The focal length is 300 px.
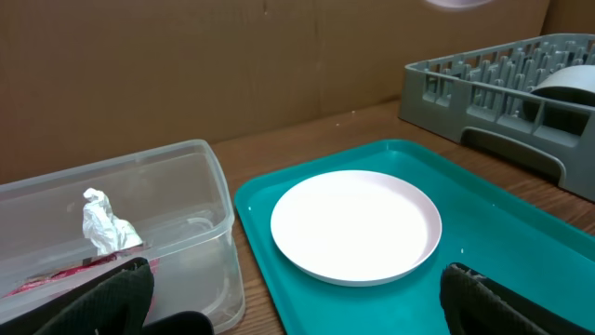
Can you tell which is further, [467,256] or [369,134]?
[369,134]

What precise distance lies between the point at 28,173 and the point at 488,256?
70.4 cm

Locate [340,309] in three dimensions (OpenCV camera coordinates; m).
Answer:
(0.037, 0.124, 0.265)

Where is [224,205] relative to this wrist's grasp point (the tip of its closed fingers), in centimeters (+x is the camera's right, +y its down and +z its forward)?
(-5.8, -0.5, 14.5)

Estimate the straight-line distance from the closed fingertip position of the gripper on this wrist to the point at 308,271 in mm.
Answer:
199

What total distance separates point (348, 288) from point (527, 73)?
26.32 inches

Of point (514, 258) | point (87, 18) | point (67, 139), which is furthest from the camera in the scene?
point (67, 139)

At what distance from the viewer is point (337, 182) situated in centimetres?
41.0

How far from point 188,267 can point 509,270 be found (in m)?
0.29

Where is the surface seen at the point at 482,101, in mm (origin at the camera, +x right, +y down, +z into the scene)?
(284, -102, 460)

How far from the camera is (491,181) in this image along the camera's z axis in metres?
0.41

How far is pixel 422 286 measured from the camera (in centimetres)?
27.7

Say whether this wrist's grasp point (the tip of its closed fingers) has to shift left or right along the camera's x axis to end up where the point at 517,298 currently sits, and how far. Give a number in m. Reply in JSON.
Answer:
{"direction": "right", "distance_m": 0.052}

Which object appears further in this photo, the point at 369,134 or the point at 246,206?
the point at 369,134

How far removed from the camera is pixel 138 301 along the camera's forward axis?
0.286ft

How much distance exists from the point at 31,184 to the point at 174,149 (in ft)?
0.47

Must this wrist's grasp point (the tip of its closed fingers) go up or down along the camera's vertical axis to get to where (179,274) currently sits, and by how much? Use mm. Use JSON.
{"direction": "down", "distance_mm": 43}

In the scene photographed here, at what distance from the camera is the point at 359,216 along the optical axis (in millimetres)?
363

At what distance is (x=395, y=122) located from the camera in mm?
612

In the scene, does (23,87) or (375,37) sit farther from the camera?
(375,37)

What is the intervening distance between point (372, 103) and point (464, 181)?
0.35m

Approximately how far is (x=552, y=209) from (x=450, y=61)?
39.1cm

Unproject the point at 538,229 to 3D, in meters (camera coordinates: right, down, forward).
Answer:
(0.258, 0.065, 0.321)

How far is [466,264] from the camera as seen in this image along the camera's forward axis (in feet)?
0.96

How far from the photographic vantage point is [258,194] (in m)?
0.43

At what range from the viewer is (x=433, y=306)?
258 mm

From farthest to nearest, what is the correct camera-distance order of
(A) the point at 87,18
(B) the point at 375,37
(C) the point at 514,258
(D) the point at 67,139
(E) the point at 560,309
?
1. (B) the point at 375,37
2. (D) the point at 67,139
3. (A) the point at 87,18
4. (C) the point at 514,258
5. (E) the point at 560,309
